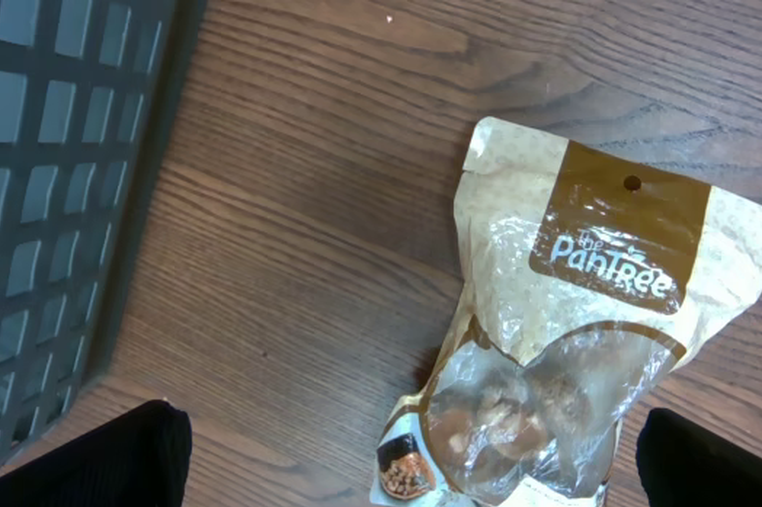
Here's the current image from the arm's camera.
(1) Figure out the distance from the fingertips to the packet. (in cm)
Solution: ~15 cm
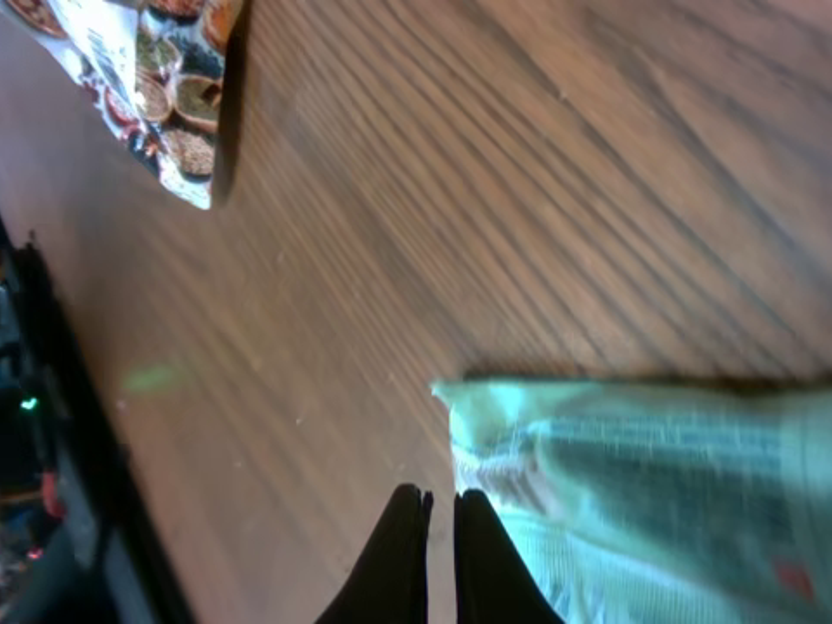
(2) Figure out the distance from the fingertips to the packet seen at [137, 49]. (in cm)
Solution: ~17 cm
